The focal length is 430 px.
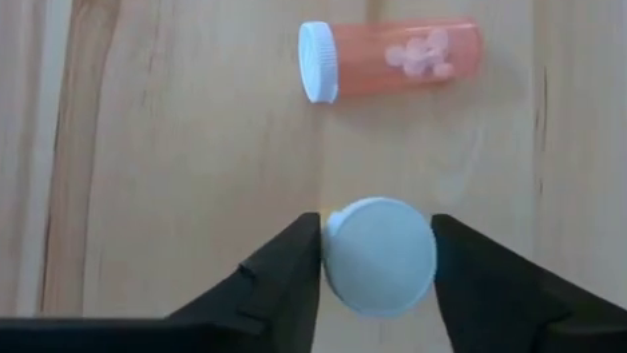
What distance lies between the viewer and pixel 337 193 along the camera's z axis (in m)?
0.163

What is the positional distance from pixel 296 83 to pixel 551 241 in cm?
12.4

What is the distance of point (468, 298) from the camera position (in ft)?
0.266

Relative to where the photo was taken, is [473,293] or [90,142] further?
[90,142]

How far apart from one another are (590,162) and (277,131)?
0.136 meters

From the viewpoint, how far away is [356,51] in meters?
0.158

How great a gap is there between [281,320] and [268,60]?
11.8 centimetres

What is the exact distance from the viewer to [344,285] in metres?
0.092

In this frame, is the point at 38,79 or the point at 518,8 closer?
the point at 38,79

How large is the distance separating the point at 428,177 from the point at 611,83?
0.330 ft

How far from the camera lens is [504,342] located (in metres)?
0.068

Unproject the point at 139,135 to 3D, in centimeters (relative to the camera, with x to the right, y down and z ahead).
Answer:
(-6.0, -1.4, 15.3)

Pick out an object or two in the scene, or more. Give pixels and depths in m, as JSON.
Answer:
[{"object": "round white cap", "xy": [379, 256], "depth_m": 0.093}]

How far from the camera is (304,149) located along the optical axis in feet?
0.530

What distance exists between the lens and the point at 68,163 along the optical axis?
149 millimetres

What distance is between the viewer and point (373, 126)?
0.545ft

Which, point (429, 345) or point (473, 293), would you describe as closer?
point (473, 293)

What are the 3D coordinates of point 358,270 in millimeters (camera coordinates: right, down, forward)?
(10, 20, 92)
